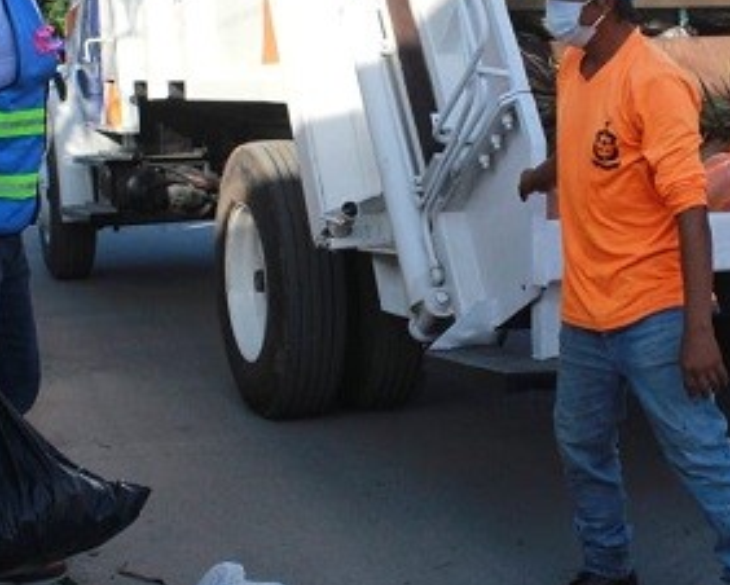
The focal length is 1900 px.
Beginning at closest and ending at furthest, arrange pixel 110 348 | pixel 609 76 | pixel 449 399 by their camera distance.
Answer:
pixel 609 76 < pixel 449 399 < pixel 110 348

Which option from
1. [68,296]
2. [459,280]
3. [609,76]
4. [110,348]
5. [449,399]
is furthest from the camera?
[68,296]

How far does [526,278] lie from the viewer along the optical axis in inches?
197

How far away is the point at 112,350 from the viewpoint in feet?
30.5

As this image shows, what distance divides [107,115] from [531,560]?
4637mm

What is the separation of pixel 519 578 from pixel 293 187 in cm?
213

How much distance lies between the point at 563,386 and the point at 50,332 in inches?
224

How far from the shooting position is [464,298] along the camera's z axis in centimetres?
535

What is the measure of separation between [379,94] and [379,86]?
0.08ft

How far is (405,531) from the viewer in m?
5.77

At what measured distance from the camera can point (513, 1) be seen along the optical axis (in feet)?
20.4

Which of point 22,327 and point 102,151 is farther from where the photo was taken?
point 102,151

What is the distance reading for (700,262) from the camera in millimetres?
4214

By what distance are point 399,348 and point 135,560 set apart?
1.69m

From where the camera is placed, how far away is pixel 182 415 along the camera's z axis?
7611mm

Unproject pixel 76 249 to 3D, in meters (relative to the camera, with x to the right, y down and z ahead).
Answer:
(-1.79, -0.27, 11.95)

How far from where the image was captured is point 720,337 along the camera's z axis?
7545 mm

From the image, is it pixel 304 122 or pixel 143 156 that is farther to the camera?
pixel 143 156

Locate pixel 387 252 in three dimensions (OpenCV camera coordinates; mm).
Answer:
(67, -122, 5788)

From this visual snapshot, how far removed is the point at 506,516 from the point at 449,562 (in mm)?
487

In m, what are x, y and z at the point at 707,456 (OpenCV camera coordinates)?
(0.79, 0.38, 4.39)

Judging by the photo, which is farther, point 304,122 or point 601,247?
point 304,122

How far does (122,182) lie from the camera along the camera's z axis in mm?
9984
